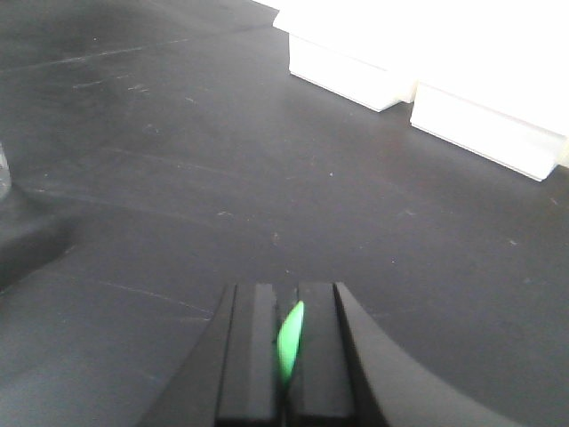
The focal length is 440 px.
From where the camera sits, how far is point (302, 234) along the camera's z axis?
283 millimetres

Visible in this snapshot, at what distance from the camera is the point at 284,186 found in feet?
1.066

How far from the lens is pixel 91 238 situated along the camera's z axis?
25.8 centimetres

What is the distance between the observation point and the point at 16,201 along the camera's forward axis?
0.278 m

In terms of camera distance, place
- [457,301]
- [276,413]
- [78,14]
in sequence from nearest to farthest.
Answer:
1. [276,413]
2. [457,301]
3. [78,14]

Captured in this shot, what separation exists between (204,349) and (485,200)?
30.8 cm

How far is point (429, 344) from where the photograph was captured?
225 millimetres

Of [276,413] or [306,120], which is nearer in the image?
[276,413]

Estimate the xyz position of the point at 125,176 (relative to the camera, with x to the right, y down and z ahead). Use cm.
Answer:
(-11.2, -1.6, 31.3)

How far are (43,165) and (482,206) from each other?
12.63 inches

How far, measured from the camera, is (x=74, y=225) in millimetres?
265

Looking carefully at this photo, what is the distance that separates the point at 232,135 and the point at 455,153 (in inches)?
7.86

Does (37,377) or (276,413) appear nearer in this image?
(276,413)

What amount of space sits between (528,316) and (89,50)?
0.500 m

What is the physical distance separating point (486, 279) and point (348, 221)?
9.1 cm

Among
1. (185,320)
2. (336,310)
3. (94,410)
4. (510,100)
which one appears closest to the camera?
(336,310)

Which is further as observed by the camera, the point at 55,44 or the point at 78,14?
the point at 78,14

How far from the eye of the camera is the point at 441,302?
0.249m

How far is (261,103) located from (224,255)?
0.221 meters

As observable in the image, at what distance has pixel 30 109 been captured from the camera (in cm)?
37.8

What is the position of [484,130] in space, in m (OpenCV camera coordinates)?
(0.169, -0.058, 0.373)

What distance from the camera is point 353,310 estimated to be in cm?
9.5

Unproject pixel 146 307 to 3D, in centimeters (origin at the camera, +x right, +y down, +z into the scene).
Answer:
(-6.9, 5.5, 22.3)
